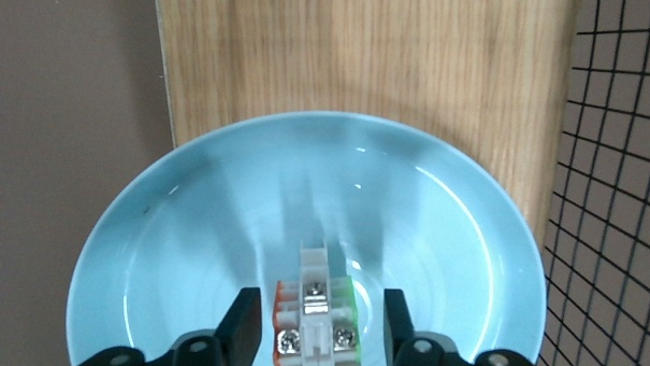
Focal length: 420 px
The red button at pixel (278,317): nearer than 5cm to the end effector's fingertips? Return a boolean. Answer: true
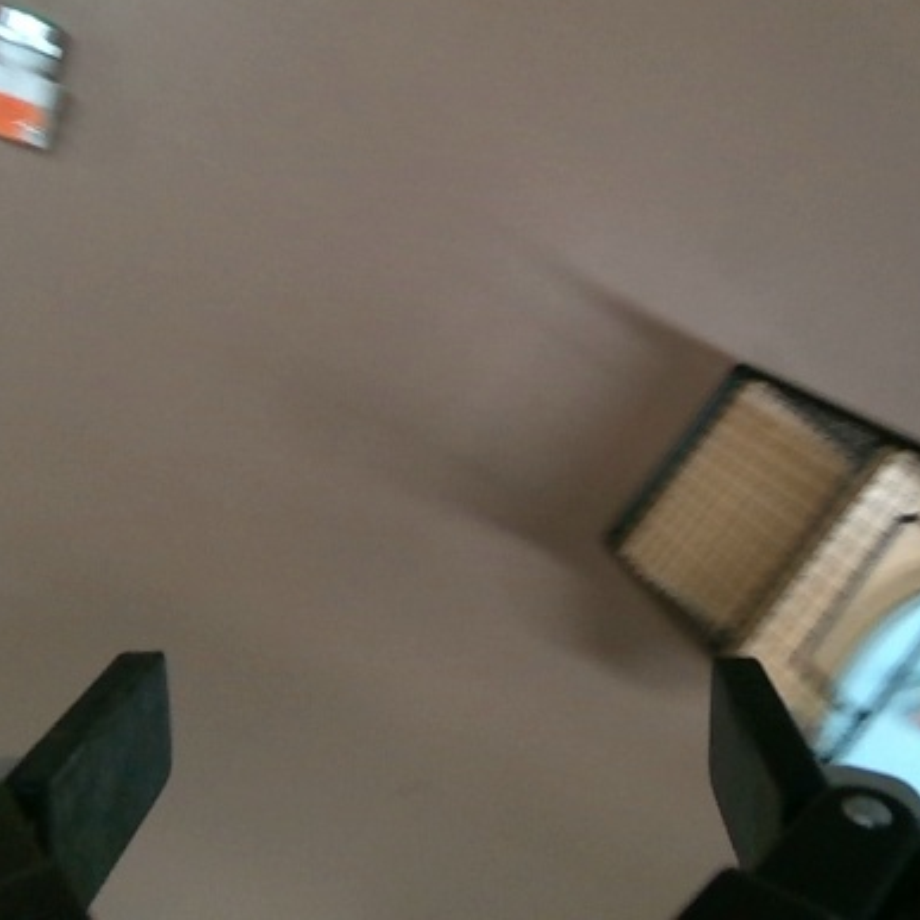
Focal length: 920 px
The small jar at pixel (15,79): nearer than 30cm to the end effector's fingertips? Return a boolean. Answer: false
